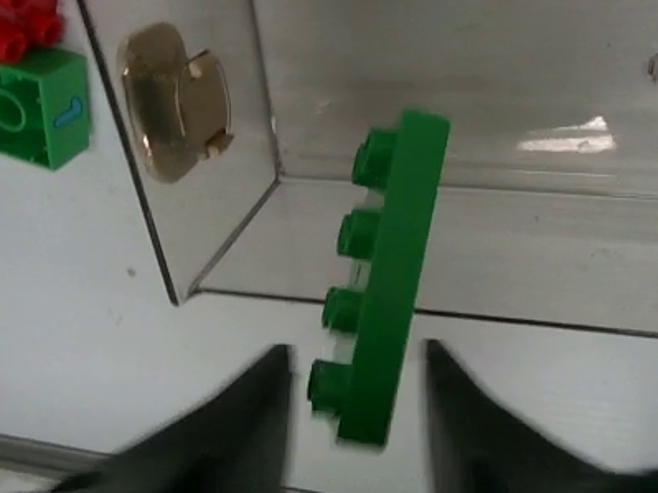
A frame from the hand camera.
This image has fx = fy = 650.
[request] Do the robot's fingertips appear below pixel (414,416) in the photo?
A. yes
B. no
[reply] B.
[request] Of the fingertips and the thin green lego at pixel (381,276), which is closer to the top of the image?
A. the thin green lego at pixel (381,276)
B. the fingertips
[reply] A.
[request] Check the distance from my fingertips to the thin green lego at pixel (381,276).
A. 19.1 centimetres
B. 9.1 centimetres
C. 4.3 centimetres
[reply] C.
